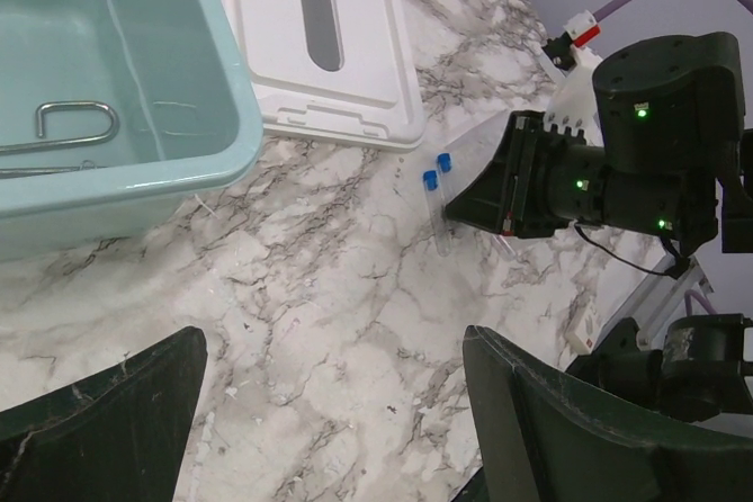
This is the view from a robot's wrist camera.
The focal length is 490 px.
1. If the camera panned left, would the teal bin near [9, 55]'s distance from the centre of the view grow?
no
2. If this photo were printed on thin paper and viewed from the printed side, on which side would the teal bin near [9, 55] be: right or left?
left
